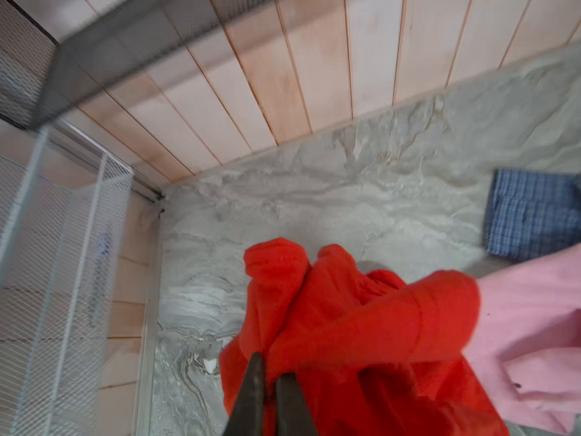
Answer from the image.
### I'm wondering how far point <234, 242> is from point <487, 60>. (in m)
0.437 meters

### Could you check which is nearer to the camera, point <545, 63> or point <557, 262>?
Point <557, 262>

### Which is farther away in this picture, point <449, 159> or point <135, 386>?
Point <135, 386>

### Guess how far point <311, 117> is from the lens. (in m)
0.409 meters

### Please give distance of point <135, 386> from point <311, 117>. (in m)
0.523 meters

### If you measured straight from point <449, 159> to point <545, 63> with a ruler, what would you get (m)?
0.166 meters

### Say the depth of point <234, 242>. (in m)
0.388 meters

### Tell me the distance from the viewpoint to point <487, 60>. (in m)
0.370 meters

